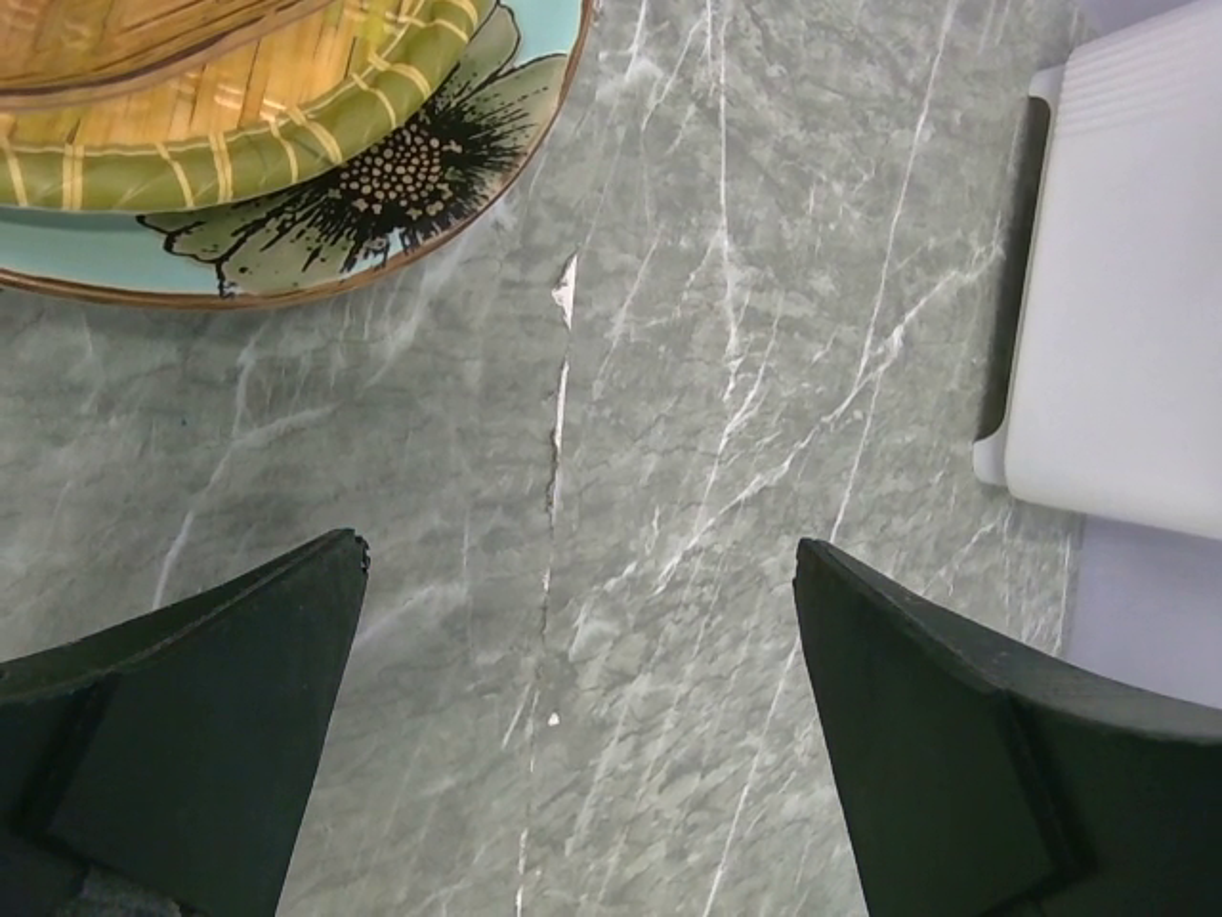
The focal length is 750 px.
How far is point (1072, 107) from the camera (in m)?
0.47
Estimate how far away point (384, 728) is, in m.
0.24
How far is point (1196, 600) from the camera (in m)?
0.64
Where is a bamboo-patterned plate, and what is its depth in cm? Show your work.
Pixel: (329, 234)
Edge pixels: (66, 294), (568, 84)
Size in pixels = √((568 - 66)² + (294 - 84)²) = 544 px
Real size ≈ 11.7 cm
Distance from the camera = focal length × real size / size in pixels = 750 × 11.7 / 544 = 16.1 cm
